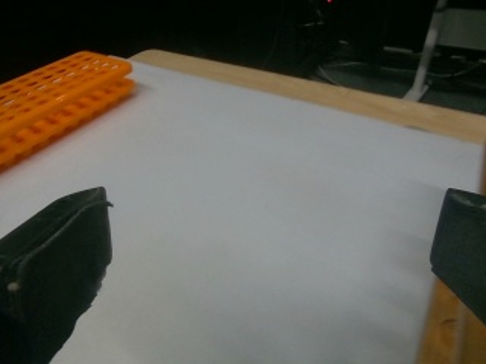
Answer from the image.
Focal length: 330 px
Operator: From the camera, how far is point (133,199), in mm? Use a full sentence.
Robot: Relative to the camera, point (133,199) sits at a depth of 320 mm.
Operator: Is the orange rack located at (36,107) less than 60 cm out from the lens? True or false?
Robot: true
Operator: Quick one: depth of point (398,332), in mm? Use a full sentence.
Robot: Measured from the camera, point (398,332) is 208 mm away.
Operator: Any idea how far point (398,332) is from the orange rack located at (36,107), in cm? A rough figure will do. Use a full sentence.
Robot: The distance from point (398,332) to the orange rack located at (36,107) is 43 cm.
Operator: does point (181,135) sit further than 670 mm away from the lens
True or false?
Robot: false
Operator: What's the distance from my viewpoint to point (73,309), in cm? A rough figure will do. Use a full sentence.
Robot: Relative to the camera, point (73,309) sits at a depth of 7 cm.
